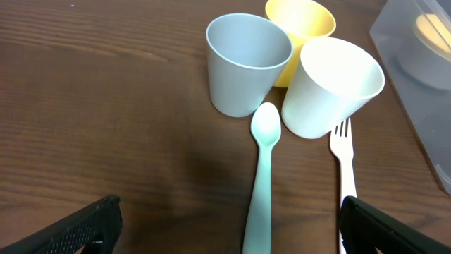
The forward offset of the yellow bowl at [301, 16] from the gripper's fingertips along the approach axis is 22.2 cm.
Looking through the wrist camera, the vertical separation between the gripper's forward line and the yellow bowl at [301, 16] is 7.1 cm up.
The straight-line distance between the gripper tips and the spoon at [265, 123] is 16.0 cm.
Measured sideways from the fingers, the position of the yellow bowl at [301, 16] is 8.7 cm to the right.
The lateral shift required before the jaws line up with the container at [411, 28] is 23.6 cm to the right.
The container at [411, 28] is at a depth of 28.9 cm.
